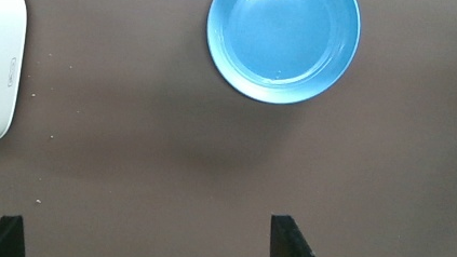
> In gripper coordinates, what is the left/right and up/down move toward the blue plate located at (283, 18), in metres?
0.154 m right / 0.090 m up
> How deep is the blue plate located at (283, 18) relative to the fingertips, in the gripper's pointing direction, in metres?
0.402 m
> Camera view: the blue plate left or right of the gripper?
right
